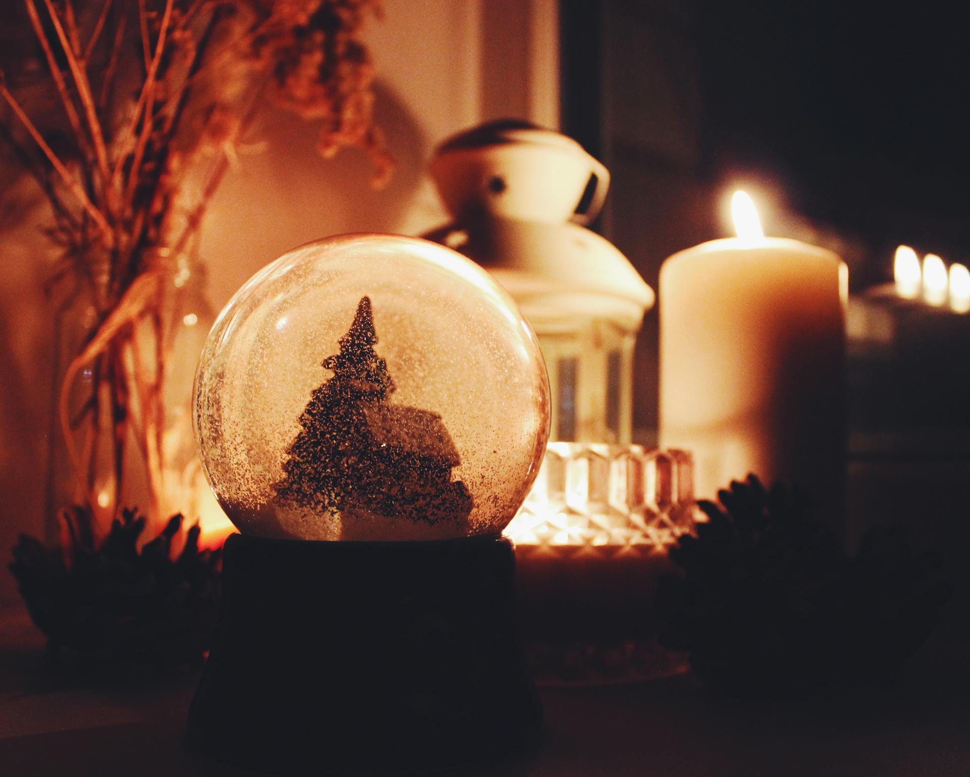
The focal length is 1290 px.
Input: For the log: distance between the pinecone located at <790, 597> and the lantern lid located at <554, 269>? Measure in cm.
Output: 14.8
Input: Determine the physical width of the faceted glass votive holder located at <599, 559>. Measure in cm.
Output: 7.4
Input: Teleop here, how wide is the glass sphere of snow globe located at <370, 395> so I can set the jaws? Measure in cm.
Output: 9.4
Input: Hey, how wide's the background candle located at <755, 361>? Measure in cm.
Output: 6.5
